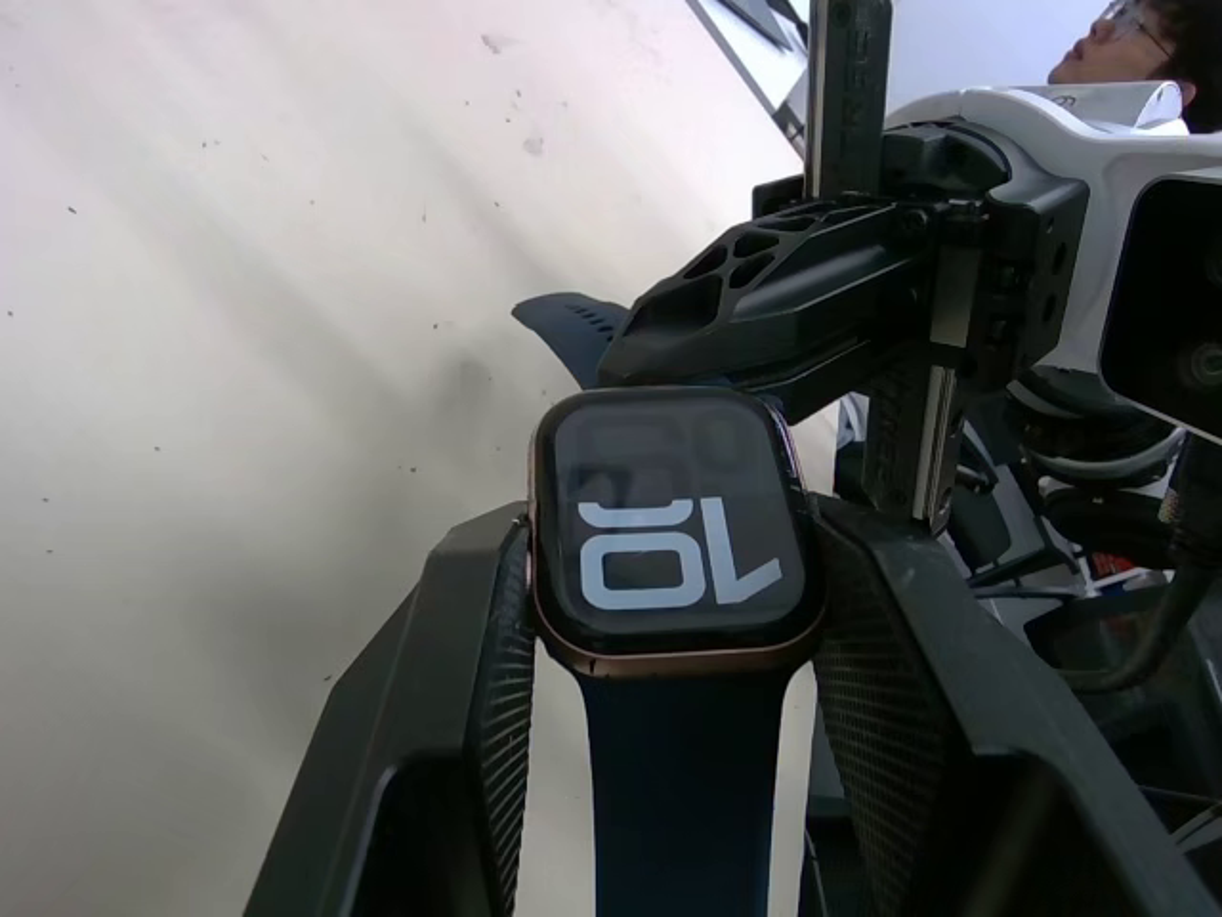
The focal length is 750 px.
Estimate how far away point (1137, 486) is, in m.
0.282
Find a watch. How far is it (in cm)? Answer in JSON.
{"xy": [676, 545], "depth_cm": 8.9}
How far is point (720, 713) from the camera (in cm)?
8.7
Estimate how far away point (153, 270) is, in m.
0.153
